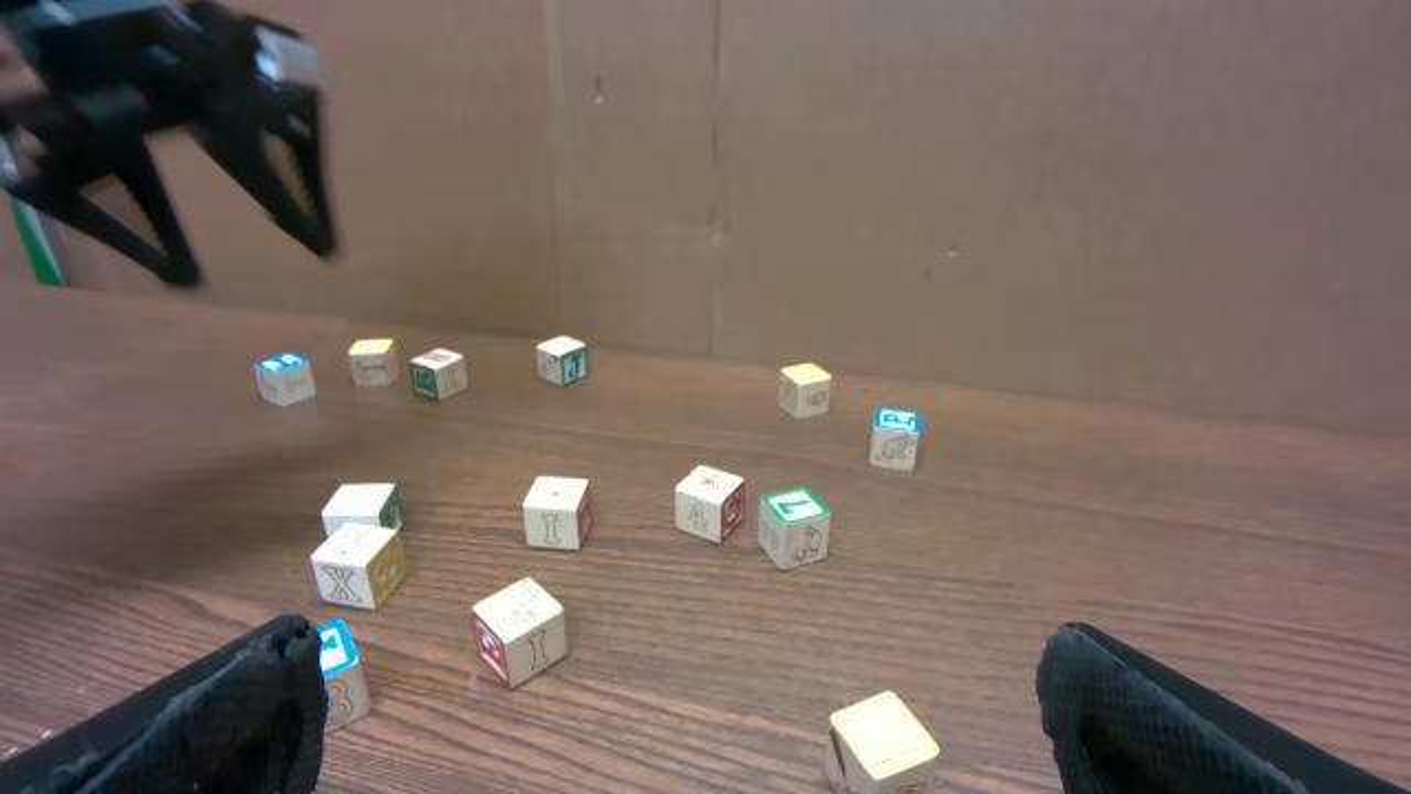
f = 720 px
Q1. From the camera's view, would pushing the white cube at pixel (x=521, y=636) on its left side make it slide toward the pale yellow cube at pixel (x=878, y=757)?
[A] yes
[B] no
A1. A

Q2. If the photo is revealed on screen with an upward wipe, which of the pale yellow cube at pixel (x=878, y=757) or the white cube at pixel (x=521, y=636) shows up first?
[A] the white cube
[B] the pale yellow cube
A2. B

Q3. After rotating the frame by 180°, which direction from the pale yellow cube at pixel (x=878, y=757), left or right, would you look to find the white cube at pixel (x=521, y=636)?
[A] right
[B] left
A3. A

